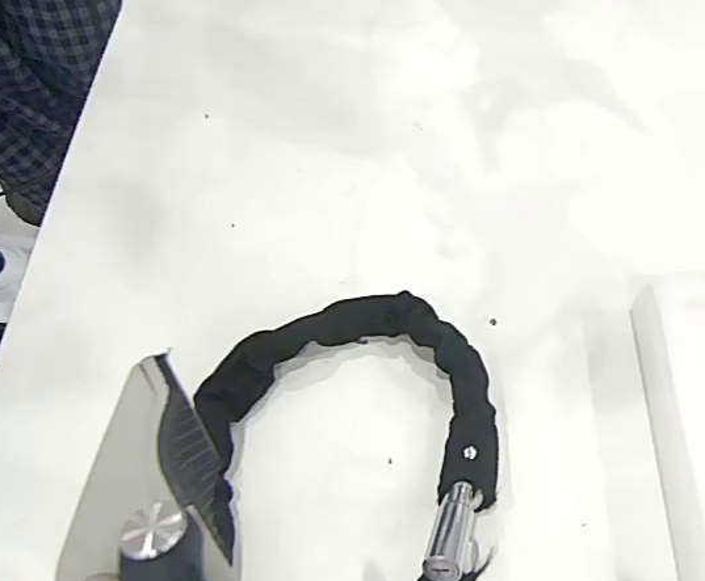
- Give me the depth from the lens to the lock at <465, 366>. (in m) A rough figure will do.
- 0.35m
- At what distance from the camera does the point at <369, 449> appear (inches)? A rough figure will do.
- 14in
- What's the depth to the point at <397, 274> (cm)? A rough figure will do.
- 41cm
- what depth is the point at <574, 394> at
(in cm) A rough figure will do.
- 36cm
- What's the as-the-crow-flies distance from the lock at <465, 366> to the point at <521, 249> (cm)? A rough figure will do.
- 10cm
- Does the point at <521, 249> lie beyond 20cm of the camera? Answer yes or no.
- yes
